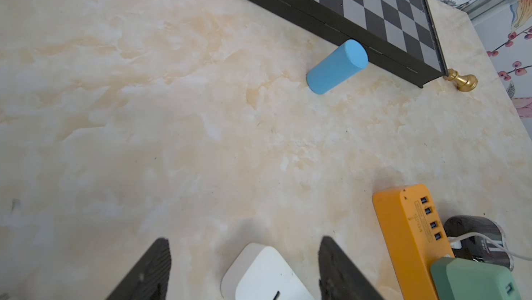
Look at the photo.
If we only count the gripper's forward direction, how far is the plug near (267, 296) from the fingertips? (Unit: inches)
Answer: 1.0
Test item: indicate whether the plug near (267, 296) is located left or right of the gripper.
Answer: right
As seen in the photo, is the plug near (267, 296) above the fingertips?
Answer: no
